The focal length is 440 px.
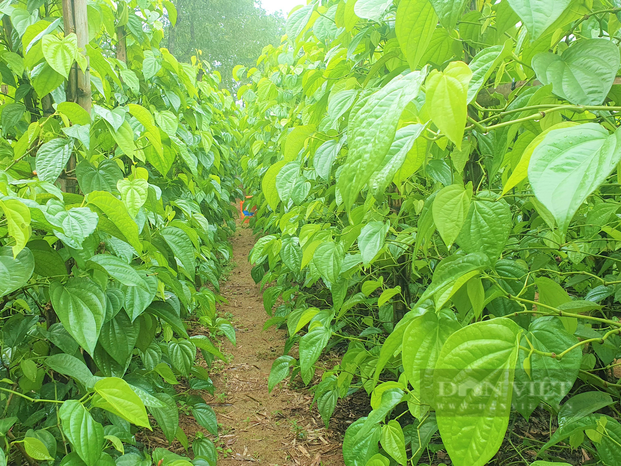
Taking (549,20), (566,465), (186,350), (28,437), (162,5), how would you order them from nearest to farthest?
1. (549,20)
2. (566,465)
3. (28,437)
4. (186,350)
5. (162,5)

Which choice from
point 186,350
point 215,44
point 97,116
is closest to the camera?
point 97,116

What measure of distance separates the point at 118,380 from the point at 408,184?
1.14m

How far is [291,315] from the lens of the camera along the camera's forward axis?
7.51 ft

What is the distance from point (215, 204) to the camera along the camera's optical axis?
4.54 meters

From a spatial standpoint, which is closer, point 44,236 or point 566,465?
point 566,465

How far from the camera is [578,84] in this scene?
70 cm

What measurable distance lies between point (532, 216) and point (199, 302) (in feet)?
5.69

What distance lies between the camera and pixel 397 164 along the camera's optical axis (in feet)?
2.12

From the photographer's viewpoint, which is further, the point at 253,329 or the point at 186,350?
the point at 253,329

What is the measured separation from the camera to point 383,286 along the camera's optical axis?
1.80 m

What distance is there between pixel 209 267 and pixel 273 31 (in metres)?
18.2

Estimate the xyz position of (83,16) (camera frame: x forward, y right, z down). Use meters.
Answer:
(1.56, -0.79, -0.75)

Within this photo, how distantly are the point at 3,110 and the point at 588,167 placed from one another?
76.6 inches

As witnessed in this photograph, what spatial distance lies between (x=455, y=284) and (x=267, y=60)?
387cm

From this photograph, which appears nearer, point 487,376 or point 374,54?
point 487,376

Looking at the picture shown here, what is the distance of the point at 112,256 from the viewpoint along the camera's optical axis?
4.06ft

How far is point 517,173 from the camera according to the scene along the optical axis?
0.60m

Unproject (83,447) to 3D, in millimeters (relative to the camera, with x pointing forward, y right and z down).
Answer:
(984, -497, 472)

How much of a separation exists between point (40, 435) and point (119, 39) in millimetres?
2000

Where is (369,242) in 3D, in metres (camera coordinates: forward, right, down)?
(1.17, 0.16, 0.03)

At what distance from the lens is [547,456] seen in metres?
1.54

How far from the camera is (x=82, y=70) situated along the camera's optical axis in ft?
4.91
